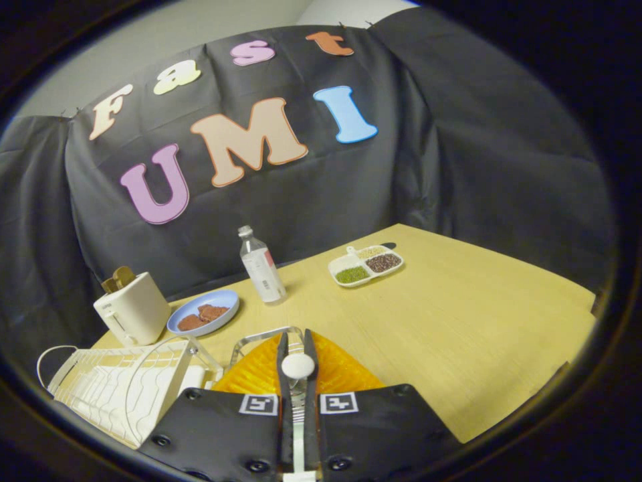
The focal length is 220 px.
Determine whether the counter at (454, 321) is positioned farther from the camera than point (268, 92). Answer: No.
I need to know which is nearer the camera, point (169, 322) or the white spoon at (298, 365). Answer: The white spoon at (298, 365), it seems.
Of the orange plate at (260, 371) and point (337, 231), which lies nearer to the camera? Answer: I'd say the orange plate at (260, 371).
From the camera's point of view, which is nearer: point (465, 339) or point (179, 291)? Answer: Point (465, 339) is nearer.
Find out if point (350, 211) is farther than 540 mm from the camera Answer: Yes.
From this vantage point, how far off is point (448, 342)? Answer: That's 216 mm.
